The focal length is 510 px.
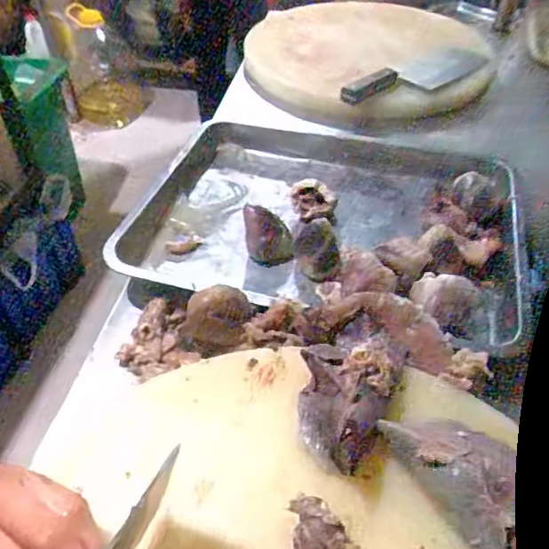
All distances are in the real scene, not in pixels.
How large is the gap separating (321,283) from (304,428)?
0.702 feet

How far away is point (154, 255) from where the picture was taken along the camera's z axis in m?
0.59

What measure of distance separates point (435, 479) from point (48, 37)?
2.36 metres

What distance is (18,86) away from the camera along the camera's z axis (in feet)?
5.04

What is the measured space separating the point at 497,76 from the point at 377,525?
83.8 centimetres

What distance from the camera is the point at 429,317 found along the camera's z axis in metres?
0.45

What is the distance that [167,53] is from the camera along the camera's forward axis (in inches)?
83.99

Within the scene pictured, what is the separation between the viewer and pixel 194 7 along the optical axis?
6.236 ft

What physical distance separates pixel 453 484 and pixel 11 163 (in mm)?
1429

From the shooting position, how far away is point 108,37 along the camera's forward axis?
7.075 feet

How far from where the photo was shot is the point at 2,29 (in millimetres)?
1478

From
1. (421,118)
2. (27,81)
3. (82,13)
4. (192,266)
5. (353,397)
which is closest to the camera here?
(353,397)

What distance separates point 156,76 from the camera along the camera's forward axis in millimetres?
2185

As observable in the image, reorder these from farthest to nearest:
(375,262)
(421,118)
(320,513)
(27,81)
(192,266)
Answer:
(27,81) → (421,118) → (192,266) → (375,262) → (320,513)

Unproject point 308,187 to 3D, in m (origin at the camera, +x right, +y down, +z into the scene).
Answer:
(0.042, -0.107, 0.627)

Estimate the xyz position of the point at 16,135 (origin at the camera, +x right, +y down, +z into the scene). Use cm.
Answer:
(-71.2, -38.4, 140.4)

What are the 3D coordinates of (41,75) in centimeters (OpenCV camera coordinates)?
(-72.8, -62.0, 158.8)

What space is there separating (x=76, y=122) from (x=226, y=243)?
203.6 cm

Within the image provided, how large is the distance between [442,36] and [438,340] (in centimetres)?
66.6

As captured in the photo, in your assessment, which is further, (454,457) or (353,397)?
(353,397)

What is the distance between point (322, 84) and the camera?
0.84m

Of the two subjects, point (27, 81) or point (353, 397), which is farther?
point (27, 81)

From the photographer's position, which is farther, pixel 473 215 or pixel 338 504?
pixel 473 215
